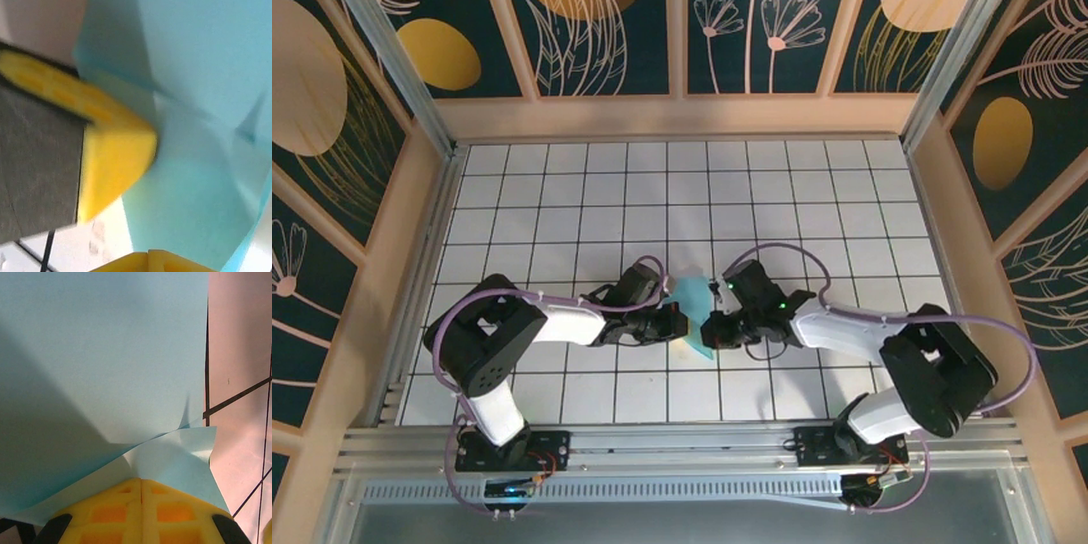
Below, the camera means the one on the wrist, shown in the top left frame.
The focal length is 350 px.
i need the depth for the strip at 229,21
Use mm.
118mm.
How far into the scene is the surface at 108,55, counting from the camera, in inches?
5.8in.
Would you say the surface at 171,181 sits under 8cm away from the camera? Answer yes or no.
No.
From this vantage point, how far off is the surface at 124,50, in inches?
5.6in.
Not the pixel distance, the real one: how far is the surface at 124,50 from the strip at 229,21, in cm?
4.4cm.
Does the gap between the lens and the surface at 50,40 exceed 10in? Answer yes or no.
No.
